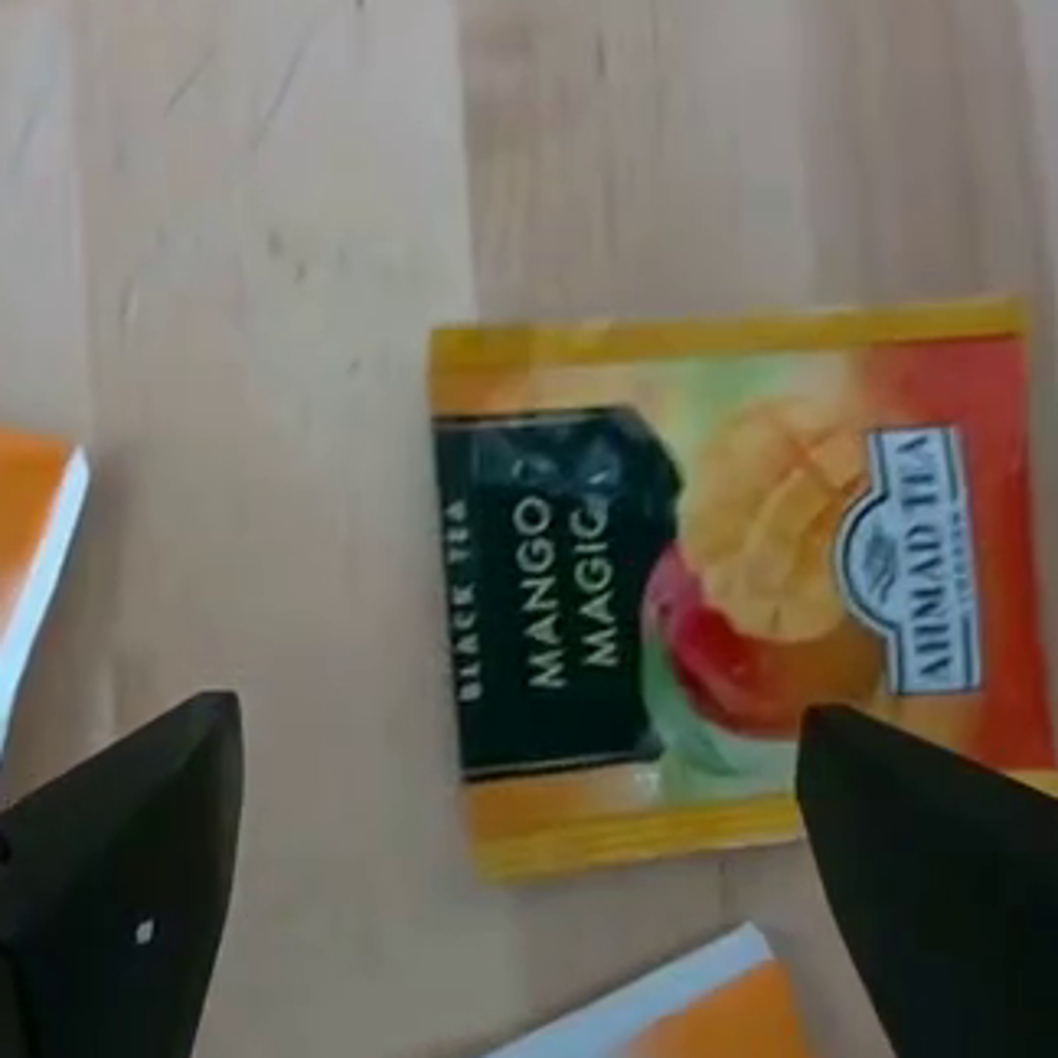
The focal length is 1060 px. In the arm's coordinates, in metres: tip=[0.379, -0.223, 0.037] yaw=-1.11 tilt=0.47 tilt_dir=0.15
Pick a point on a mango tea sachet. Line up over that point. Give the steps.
Mango tea sachet: at (742, 586)
Going straight down, the gripper lands at: (499, 733)
Offset right in the picture ≈ 0.031 m
Offset up in the picture ≈ 0.018 m
Picture right, in the arm's axes = (cos(yaw), sin(yaw)) = (cos(-1.11), sin(-1.11)) = (0.445, -0.896)
Picture up, in the arm's axes = (-sin(yaw), cos(yaw)) = (0.896, 0.445)
Move = offset right × picture right + offset up × picture up = 0.031 × (0.445, -0.896) + 0.018 × (0.896, 0.445) = (0.030, -0.020) m
Goal = tip + move = (0.379, -0.223) + (0.030, -0.020) = (0.409, -0.243) m
Length of the move = √(0.030² + (-0.020)²) = 0.036 m
Lined up to begin with (within 0.02 m)? 0.036 ≥ 0.02, so no
